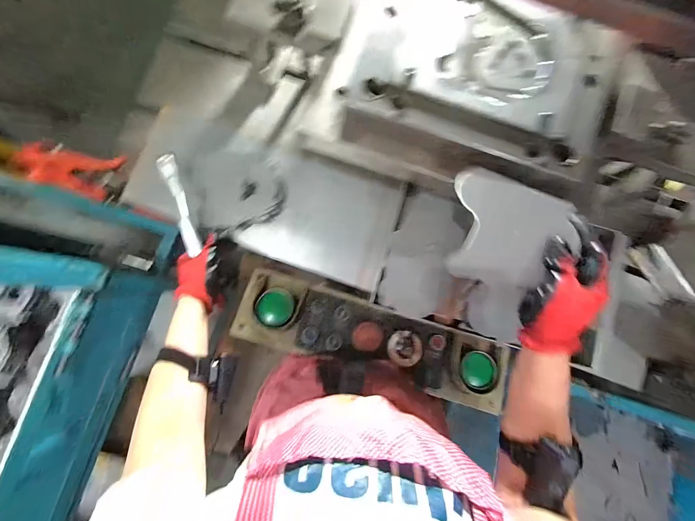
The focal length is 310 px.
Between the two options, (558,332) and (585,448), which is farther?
(585,448)

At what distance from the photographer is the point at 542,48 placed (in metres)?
0.414

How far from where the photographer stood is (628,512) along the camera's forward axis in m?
1.028

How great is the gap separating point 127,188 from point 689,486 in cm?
182.1

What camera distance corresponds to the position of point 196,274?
49.6 cm

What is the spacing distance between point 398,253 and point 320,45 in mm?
336

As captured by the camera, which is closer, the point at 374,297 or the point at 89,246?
the point at 374,297

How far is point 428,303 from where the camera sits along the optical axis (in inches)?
19.93

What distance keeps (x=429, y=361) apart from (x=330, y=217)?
354 mm

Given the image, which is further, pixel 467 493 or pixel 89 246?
pixel 89 246

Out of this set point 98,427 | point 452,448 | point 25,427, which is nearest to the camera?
point 452,448

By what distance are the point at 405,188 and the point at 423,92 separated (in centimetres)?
15.7

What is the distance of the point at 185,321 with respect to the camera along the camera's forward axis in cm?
47.0

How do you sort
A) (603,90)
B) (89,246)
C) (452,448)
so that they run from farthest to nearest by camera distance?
(89,246) > (603,90) > (452,448)

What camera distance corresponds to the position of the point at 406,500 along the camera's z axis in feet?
0.765

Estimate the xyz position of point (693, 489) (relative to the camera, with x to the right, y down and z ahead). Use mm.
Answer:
(1120, 744, 1017)

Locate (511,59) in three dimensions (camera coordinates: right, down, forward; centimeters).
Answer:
(21.7, -26.7, 41.5)

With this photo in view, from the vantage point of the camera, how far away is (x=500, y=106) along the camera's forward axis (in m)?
0.407

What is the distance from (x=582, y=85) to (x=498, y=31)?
130mm

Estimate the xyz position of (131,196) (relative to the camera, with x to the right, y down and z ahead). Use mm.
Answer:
(-415, -123, 602)

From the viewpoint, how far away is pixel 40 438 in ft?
1.852

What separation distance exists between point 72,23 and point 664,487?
2041 mm

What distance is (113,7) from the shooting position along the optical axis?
625 millimetres
